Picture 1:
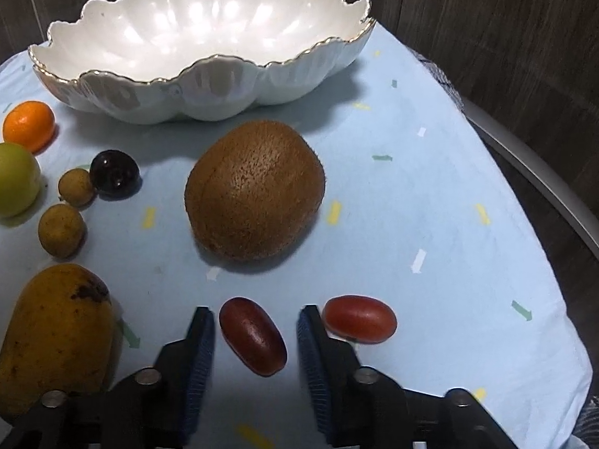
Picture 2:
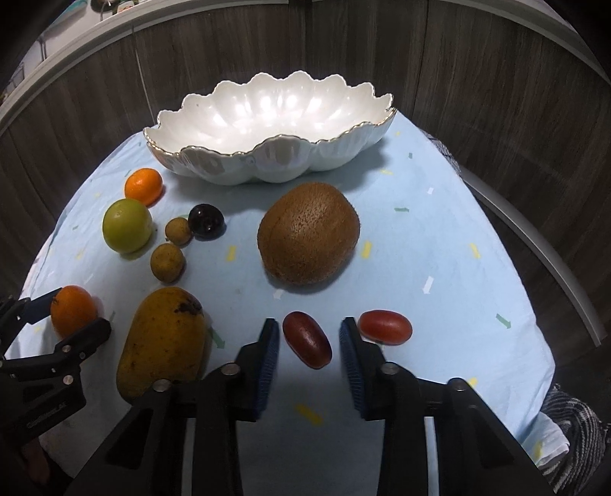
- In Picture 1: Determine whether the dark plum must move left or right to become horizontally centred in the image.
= right
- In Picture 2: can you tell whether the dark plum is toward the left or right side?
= left
